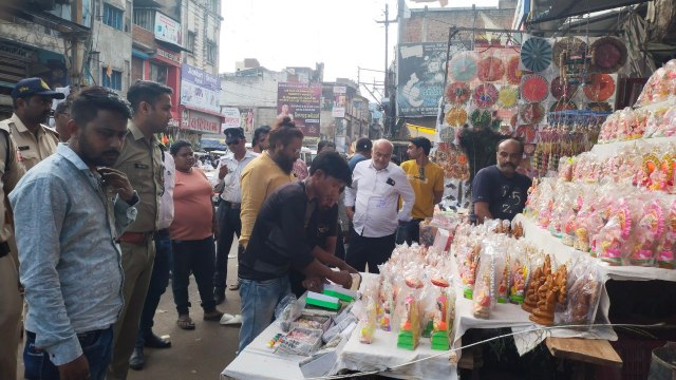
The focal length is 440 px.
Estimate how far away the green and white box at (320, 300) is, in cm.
293.2
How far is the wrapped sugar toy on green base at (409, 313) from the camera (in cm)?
210.4
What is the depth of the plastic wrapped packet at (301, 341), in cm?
247.1
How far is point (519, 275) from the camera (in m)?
2.196
